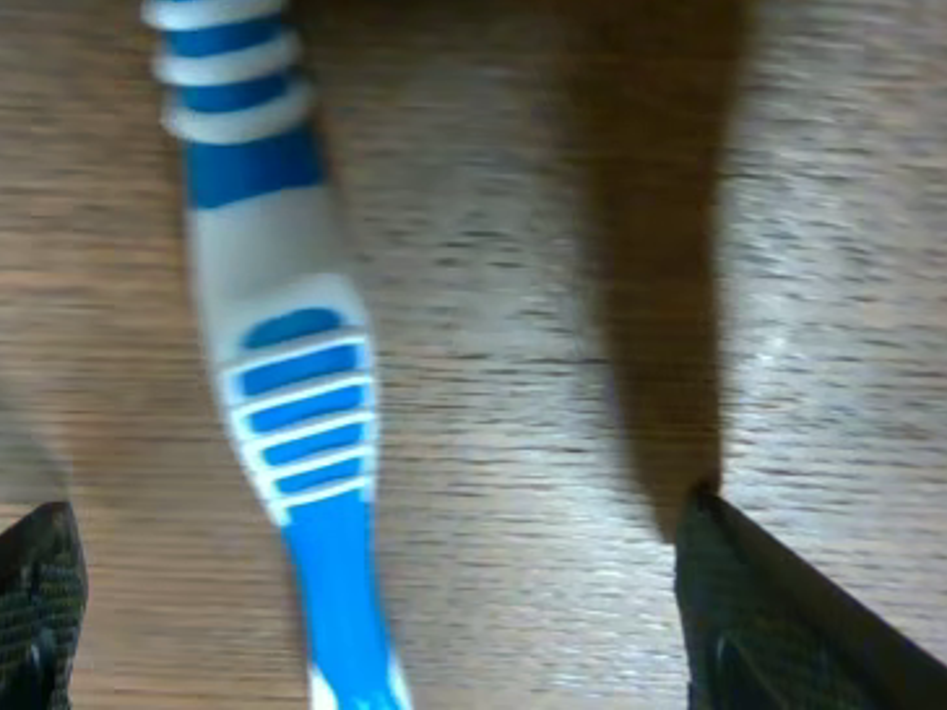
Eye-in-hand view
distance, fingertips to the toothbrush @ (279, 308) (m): 0.04
